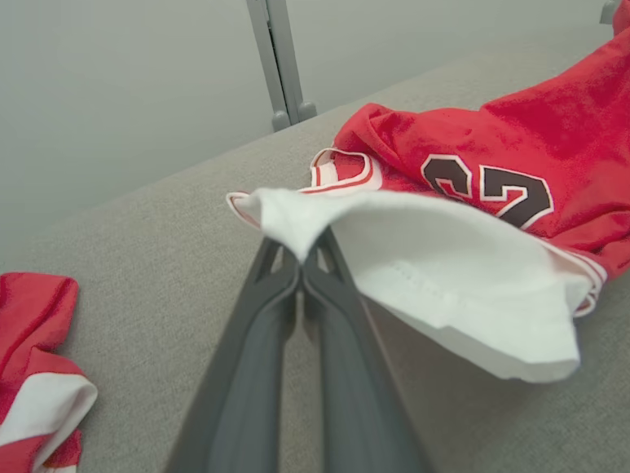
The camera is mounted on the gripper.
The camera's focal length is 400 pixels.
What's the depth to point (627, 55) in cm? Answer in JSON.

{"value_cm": 26.7}

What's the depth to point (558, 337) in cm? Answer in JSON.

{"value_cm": 12.9}

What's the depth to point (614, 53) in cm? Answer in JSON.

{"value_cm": 27.1}

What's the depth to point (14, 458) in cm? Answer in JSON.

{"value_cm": 18.9}

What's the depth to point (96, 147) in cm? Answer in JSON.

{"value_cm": 70.0}

